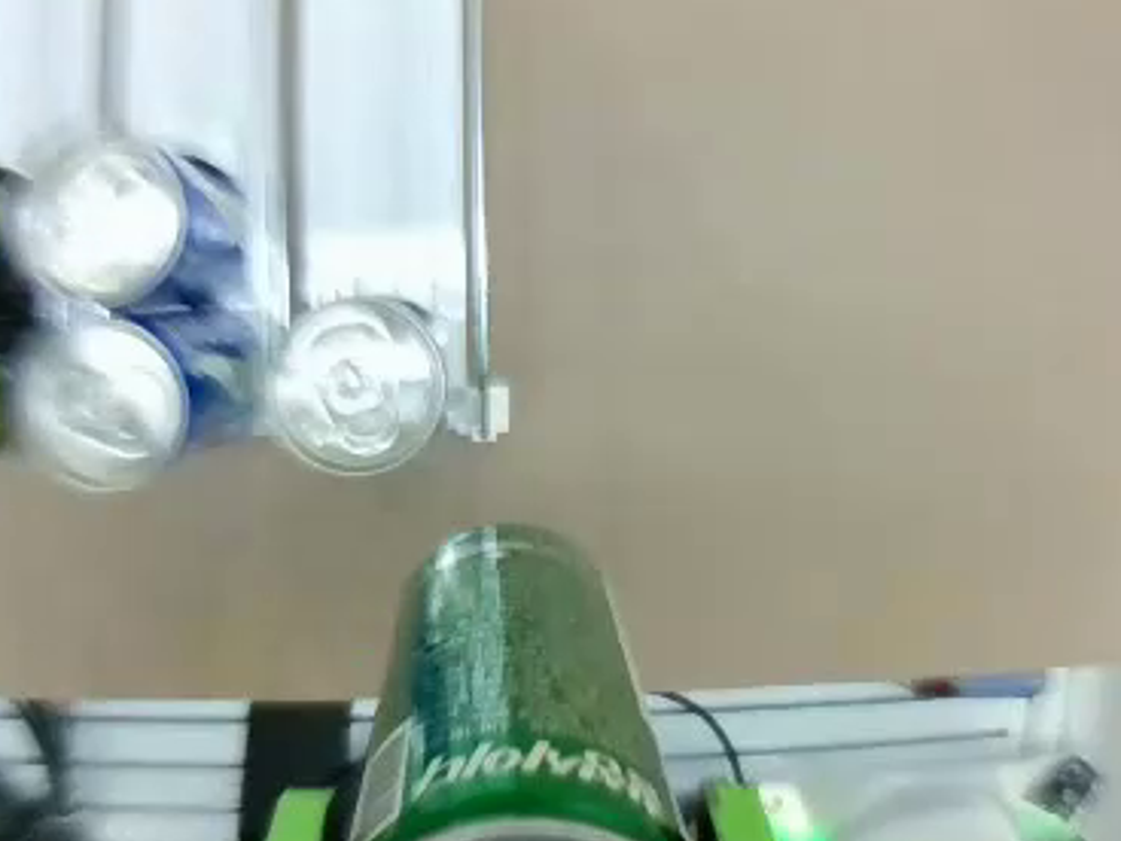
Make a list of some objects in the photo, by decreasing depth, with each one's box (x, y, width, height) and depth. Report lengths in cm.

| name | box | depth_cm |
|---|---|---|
| silver can | [265, 299, 183, 176] | 31.0 |
| blue soda can | [12, 308, 247, 183] | 30.6 |
| blue soda can | [6, 140, 244, 174] | 29.6 |

